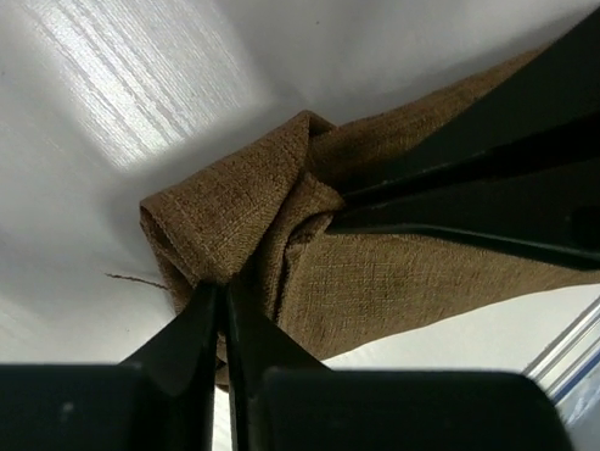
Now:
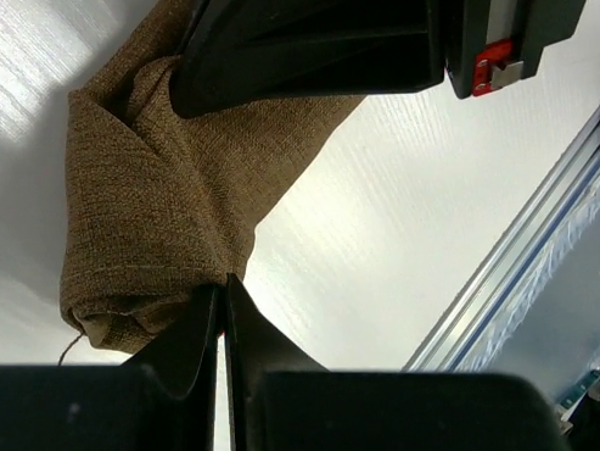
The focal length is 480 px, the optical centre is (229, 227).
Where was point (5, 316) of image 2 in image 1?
[31, 344]
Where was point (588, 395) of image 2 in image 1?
out of view
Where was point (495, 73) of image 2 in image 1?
moved
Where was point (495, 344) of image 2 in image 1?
[587, 402]
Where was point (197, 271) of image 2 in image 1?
moved
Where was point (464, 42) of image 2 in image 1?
moved
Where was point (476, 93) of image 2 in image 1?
moved
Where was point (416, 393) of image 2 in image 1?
on the gripper
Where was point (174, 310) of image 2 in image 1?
moved
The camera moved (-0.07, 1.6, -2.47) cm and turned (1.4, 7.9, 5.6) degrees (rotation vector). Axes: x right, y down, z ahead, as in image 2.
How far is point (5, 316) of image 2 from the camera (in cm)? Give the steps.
Match in image 1: (31, 344)
Lens distortion: small
Without the rotation = (31, 344) rotated by (-1.4, -7.9, -5.6) degrees = (-39, 389)
Disparity in y = 389 - 316 = 73 px
Pixels from centre = 389 - 227 = 162 px
Depth = (focal length * move down - pixels from centre * move ahead) / disparity = (480 * 1.6 - 162 * (-2.47)) / 73 = (768 - (-400.14)) / 73 = 1168.14 / 73 = 16.0 cm
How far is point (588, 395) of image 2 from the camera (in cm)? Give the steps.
Match in image 1: out of view, so can't triangulate
Depth by eye ~ 84.2 cm
